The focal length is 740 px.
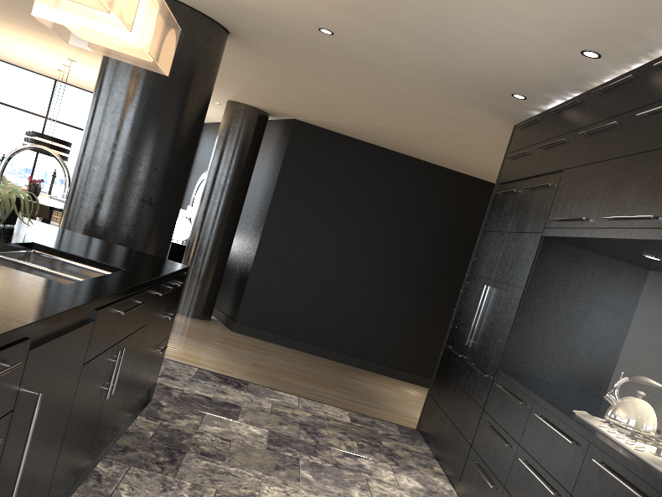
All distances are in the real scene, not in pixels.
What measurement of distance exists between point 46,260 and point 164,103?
7.75ft

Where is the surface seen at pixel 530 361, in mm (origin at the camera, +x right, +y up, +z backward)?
(1188, -673, -4350)

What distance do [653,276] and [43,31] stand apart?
284 inches

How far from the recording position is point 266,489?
3.50 m

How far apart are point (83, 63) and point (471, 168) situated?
5.42 m

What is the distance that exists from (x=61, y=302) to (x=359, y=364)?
24.3 ft

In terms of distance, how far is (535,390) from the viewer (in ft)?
12.3

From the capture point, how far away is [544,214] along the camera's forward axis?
4.41 m

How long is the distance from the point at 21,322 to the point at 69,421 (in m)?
0.82

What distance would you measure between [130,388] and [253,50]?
353 centimetres

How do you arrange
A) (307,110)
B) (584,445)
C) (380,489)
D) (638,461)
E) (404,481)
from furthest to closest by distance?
(307,110)
(404,481)
(380,489)
(584,445)
(638,461)

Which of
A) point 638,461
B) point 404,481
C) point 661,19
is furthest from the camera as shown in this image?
point 404,481

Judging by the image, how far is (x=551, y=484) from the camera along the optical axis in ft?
10.2

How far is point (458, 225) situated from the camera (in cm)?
938

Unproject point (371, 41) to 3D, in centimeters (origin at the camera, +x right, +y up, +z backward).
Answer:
(26, 130, -486)

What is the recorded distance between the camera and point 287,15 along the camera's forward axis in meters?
4.89

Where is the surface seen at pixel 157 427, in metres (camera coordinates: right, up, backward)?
(-0.94, -0.97, -3.95)

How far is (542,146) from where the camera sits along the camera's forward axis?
4.82m

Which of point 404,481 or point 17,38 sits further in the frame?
point 17,38

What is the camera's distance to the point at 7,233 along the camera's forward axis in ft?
11.1

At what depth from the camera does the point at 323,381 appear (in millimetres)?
7778

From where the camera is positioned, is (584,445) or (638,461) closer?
(638,461)

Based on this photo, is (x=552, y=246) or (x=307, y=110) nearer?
(x=552, y=246)
